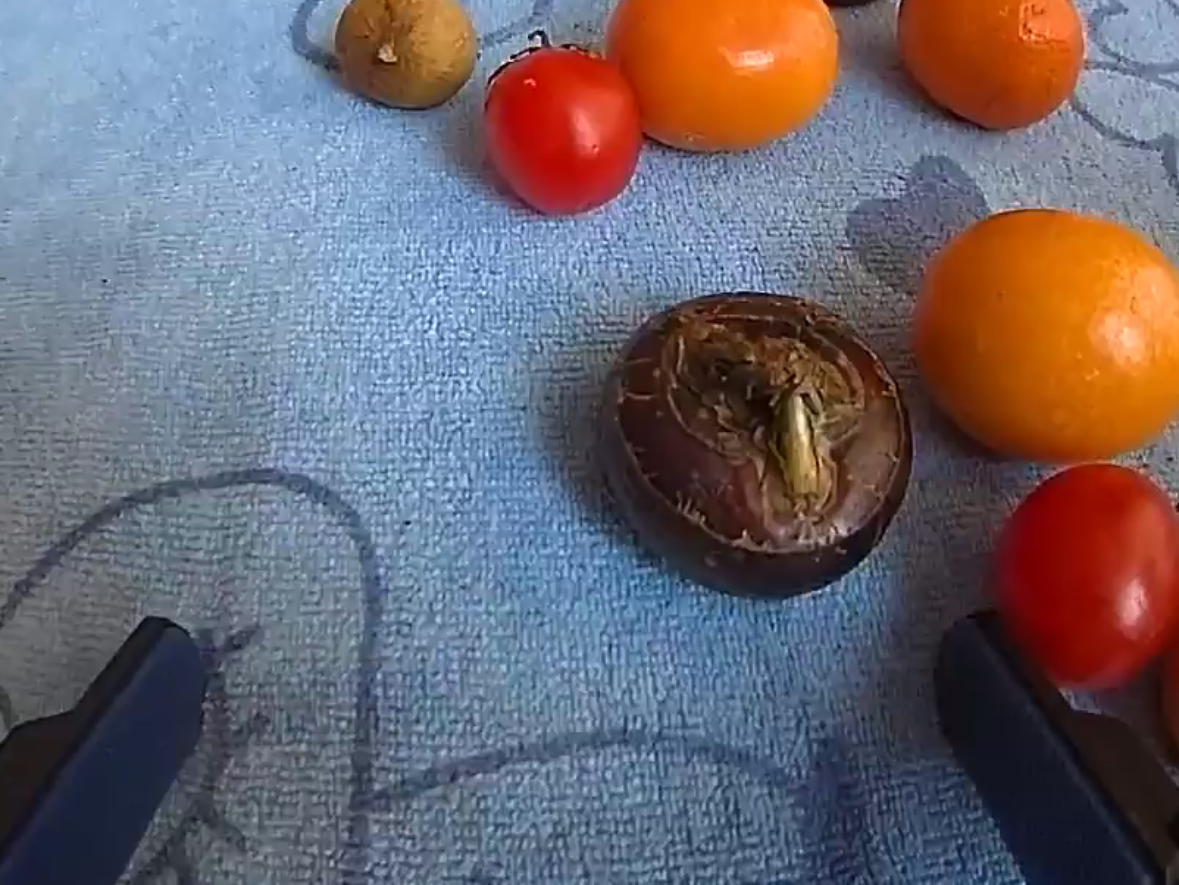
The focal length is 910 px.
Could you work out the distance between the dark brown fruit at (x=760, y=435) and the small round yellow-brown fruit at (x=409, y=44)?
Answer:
Roughly 9.8 centimeters.
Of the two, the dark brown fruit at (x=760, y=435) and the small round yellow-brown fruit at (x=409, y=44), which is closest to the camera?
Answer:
The dark brown fruit, it seems.
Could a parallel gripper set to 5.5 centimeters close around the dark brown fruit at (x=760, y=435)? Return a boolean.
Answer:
true
